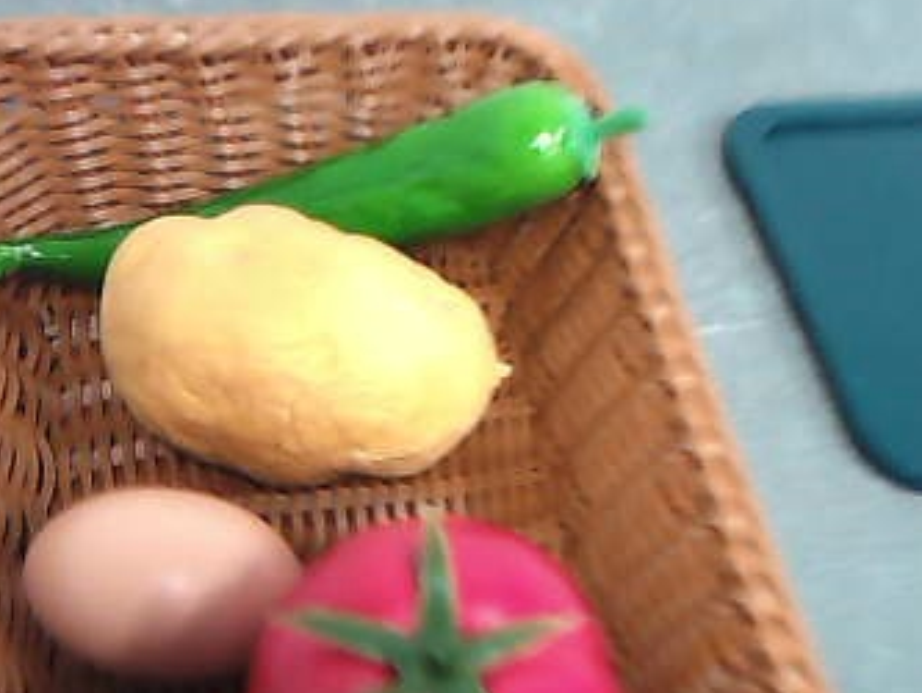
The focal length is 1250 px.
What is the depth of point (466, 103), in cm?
33.4
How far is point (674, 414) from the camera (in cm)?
30.8
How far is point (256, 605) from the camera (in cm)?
28.2
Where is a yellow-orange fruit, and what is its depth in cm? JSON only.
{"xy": [292, 339], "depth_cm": 28.8}
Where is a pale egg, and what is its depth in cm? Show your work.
Pixel: (156, 577)
Edge pixels: (148, 673), (171, 489)
Apparent size = sqrt((171 - 148)^2 + (673 - 489)^2) = 185 px
Actual size: about 4.1 cm
Distance = focal length * actual size / apparent size = 1250 * 4.1 / 185 = 27.7 cm
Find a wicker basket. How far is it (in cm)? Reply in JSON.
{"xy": [746, 674], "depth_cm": 28.1}
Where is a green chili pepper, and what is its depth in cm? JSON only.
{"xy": [355, 187], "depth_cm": 33.8}
